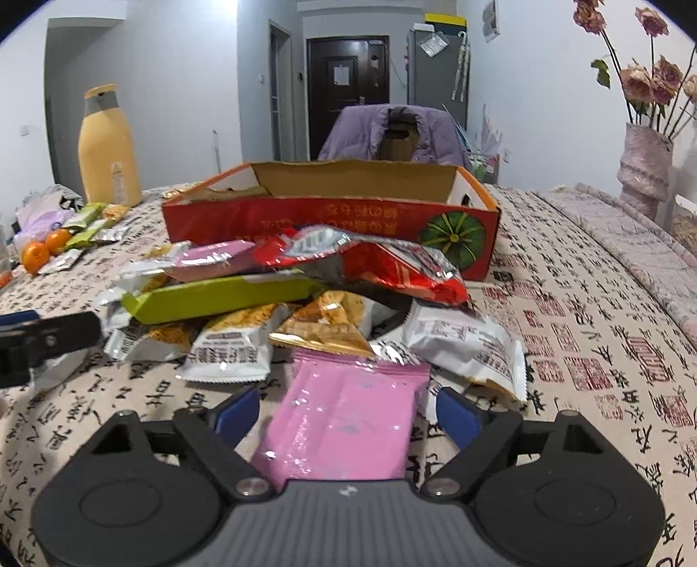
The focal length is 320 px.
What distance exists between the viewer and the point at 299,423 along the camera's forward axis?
0.138 meters

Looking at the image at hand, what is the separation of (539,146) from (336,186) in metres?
1.275

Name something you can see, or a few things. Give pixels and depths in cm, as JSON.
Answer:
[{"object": "red box", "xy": [330, 214], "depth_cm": 26.2}, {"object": "snack packets", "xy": [343, 431], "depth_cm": 13.4}]

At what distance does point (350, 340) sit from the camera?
18.0 centimetres

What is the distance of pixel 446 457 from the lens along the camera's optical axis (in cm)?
14.2

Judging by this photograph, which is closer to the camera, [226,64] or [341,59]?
[226,64]

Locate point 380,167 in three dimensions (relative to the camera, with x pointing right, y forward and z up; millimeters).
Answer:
(46, 439, 216)

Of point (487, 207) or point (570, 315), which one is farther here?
point (487, 207)

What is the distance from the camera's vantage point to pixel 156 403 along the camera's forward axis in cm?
16.8

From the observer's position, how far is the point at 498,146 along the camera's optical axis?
172.0 cm

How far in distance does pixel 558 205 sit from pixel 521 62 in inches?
54.52

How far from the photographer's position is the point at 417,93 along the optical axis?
241.6 cm

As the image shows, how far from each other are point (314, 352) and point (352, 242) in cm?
6.8

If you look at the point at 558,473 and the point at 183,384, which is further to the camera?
the point at 183,384

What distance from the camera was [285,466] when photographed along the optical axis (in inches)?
4.74

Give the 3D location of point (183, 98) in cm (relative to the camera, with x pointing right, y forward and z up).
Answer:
(-148.4, 213.4, 193.8)

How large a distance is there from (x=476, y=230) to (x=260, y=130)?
324.1cm

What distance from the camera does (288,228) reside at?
0.906ft
